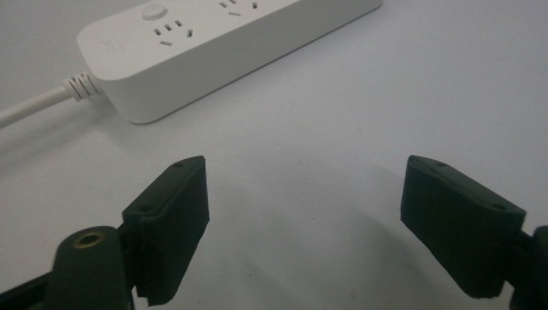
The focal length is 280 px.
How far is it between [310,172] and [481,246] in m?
0.074

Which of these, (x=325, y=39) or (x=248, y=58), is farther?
(x=325, y=39)

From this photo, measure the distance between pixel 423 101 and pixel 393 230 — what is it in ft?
0.257

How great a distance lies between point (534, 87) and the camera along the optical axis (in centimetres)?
15.3

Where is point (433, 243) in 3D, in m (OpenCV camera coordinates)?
(0.045, 0.025, 0.079)

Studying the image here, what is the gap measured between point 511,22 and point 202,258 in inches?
9.39

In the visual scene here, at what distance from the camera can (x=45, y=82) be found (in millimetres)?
188

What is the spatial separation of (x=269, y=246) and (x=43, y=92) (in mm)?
182

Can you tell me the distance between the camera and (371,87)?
0.160 meters

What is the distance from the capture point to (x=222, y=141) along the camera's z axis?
0.476 feet

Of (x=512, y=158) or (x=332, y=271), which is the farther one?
(x=512, y=158)

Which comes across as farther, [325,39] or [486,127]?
[325,39]

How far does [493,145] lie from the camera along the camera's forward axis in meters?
0.133

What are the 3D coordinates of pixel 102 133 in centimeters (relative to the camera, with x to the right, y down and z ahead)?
(-9.5, -1.2, 15.5)

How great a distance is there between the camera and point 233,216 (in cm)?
12.0

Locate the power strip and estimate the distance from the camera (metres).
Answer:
(213, 44), 0.147 metres

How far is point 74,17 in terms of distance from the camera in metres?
0.239

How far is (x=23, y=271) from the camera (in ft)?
0.370
